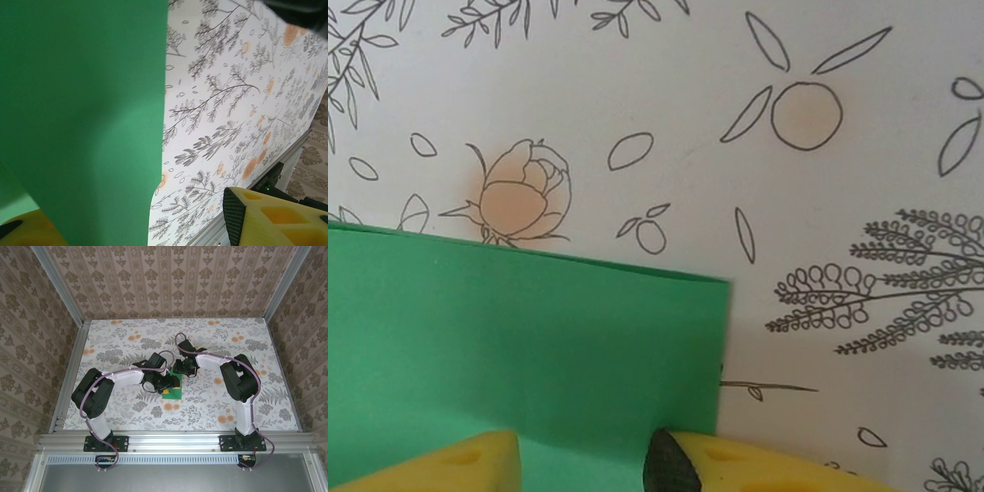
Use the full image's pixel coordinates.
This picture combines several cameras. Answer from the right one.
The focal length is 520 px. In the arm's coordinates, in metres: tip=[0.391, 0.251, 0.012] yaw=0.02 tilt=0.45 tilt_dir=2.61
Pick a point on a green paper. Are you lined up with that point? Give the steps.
Green paper: at (494, 334)
Where the gripper would land: (598, 447)
Gap right in the image: about -0.021 m
Gap up in the image: about 0.019 m
Image right, in the arm's axes = (cos(yaw), sin(yaw)) = (cos(0.02), sin(0.02)) = (1.000, 0.020)
Image up, in the arm's axes = (-sin(yaw), cos(yaw)) = (-0.020, 1.000)
Move = gap right * image right + gap up * image up = -0.021 * (1.000, 0.020) + 0.019 * (-0.020, 1.000) = (-0.021, 0.019) m
New position = tip + move = (0.391, 0.251) + (-0.021, 0.019) = (0.370, 0.270) m
Length of the move = sqrt((-0.021)^2 + 0.019^2) = 0.028 m
Lined up (within 0.02 m)? 0.028 >= 0.02, so no
